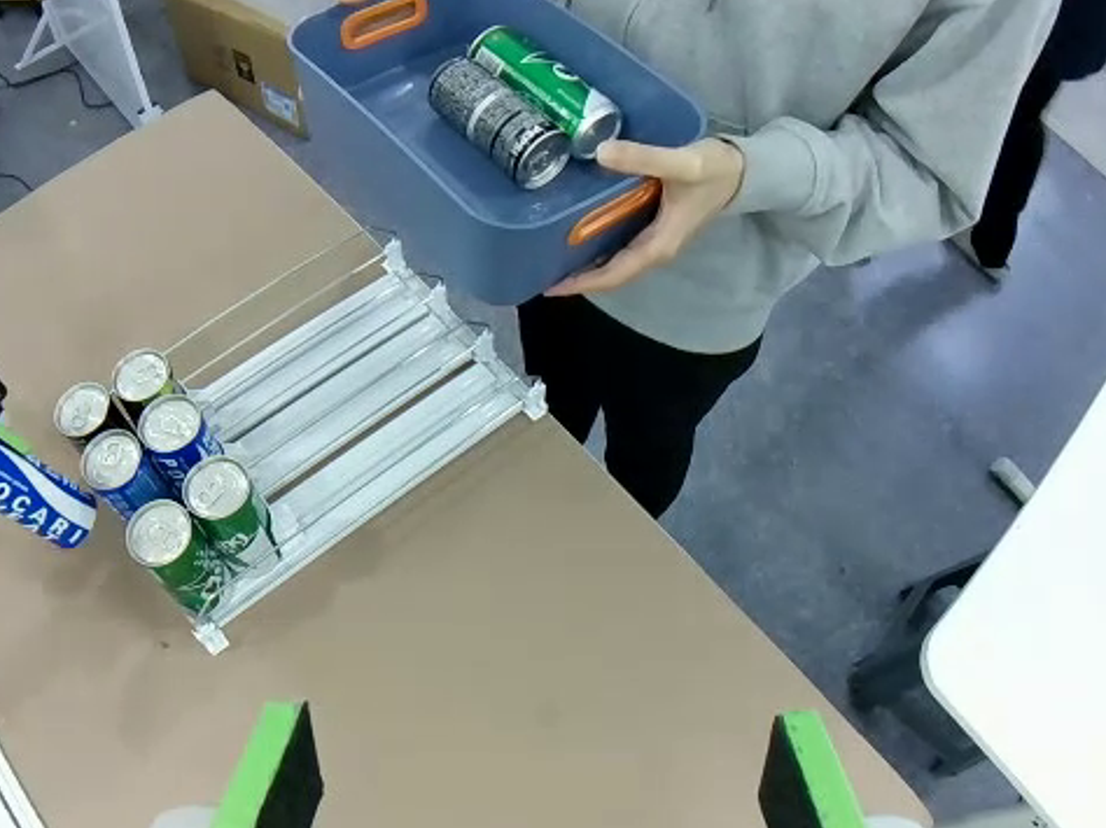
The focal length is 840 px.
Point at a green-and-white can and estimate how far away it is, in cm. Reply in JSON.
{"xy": [225, 502], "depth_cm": 58.8}
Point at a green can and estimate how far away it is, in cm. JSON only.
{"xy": [166, 542], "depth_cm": 57.0}
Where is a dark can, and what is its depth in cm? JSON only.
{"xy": [477, 106], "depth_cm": 56.0}
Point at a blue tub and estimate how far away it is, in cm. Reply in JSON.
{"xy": [505, 241], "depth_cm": 48.3}
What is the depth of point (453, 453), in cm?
76.4
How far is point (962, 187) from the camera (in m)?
0.56
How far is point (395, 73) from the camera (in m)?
0.63
